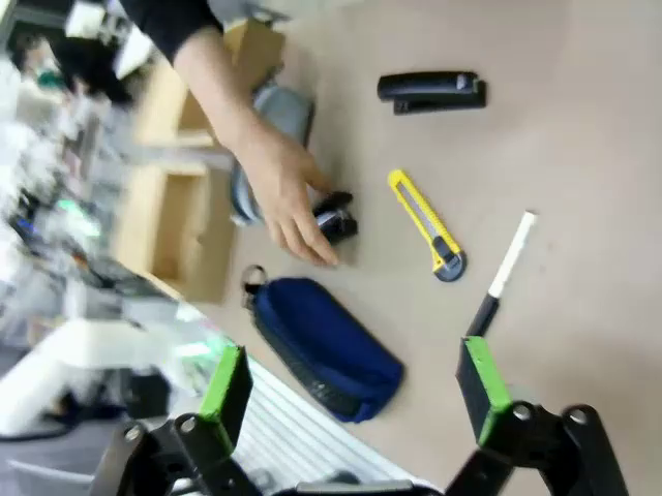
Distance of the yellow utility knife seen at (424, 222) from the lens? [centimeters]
Approximately 40.6 centimeters

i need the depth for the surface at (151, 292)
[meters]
Approximately 2.302 meters

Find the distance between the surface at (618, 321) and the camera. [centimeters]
Approximately 26.2 centimeters

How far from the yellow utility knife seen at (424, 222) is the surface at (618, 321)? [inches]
Approximately 9.0 inches

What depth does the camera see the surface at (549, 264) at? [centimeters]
Approximately 31.2 centimeters

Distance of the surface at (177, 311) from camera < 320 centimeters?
Yes

